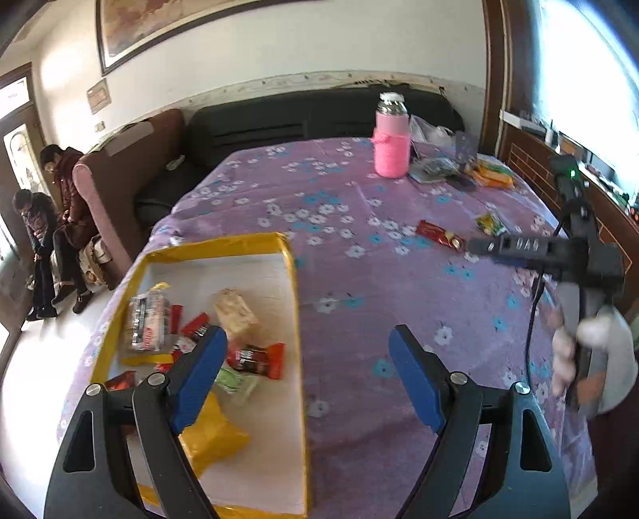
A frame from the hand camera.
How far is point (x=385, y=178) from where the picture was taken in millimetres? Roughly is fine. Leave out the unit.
494
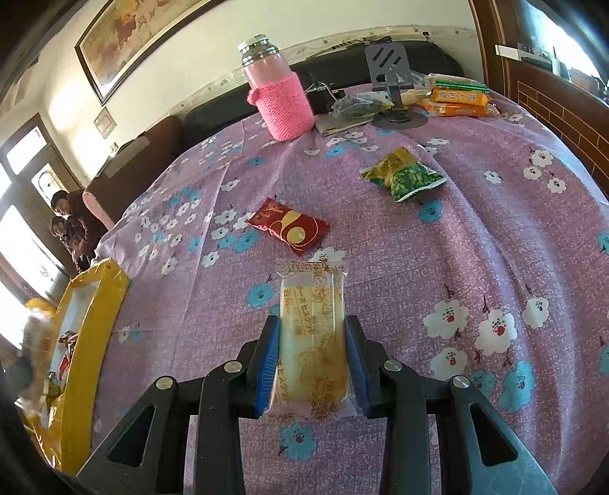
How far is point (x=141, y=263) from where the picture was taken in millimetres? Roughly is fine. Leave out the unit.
266
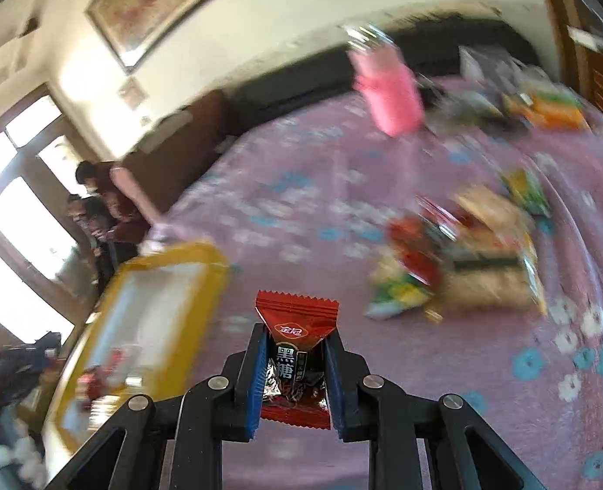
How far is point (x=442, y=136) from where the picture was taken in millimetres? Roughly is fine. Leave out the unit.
325
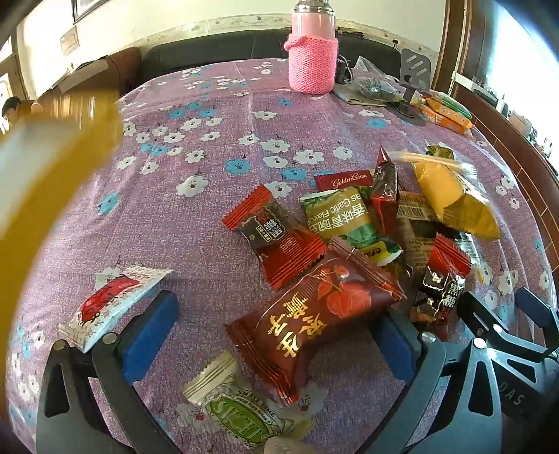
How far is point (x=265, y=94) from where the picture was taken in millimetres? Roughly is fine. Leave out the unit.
262
